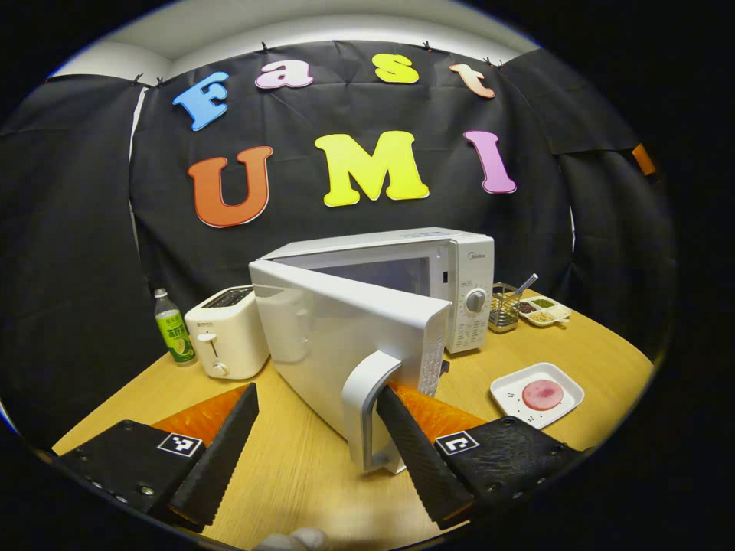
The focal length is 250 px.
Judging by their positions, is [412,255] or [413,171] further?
[413,171]

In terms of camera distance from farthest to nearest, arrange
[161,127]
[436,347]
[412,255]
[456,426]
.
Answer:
1. [161,127]
2. [412,255]
3. [436,347]
4. [456,426]

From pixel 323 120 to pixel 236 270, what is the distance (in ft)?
2.154

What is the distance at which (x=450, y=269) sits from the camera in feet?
1.272

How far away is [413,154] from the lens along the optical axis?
0.736 metres

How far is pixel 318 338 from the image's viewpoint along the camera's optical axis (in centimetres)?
21.5

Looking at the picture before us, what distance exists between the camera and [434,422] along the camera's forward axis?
9.3 centimetres

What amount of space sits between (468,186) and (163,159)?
1.100 m

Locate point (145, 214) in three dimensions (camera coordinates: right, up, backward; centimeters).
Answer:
(-75.3, 25.4, -55.9)

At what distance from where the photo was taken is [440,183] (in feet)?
2.495

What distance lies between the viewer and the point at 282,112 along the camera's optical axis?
64.1 cm

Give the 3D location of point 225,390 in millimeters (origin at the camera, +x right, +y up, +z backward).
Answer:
(-249, -243, -344)

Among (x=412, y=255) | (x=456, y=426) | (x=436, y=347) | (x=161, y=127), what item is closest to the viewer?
(x=456, y=426)

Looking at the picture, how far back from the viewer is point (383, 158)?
28.66 inches

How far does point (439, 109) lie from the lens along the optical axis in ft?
2.298

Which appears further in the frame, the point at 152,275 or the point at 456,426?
the point at 152,275

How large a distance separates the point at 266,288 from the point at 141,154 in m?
0.909

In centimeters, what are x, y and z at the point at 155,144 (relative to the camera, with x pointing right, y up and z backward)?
(-75.6, 58.8, -52.4)

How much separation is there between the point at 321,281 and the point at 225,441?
0.528 feet

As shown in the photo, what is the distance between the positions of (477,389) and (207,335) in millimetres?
465

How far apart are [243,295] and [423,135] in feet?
2.678

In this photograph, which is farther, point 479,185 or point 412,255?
point 479,185

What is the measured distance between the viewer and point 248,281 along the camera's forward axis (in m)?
0.706
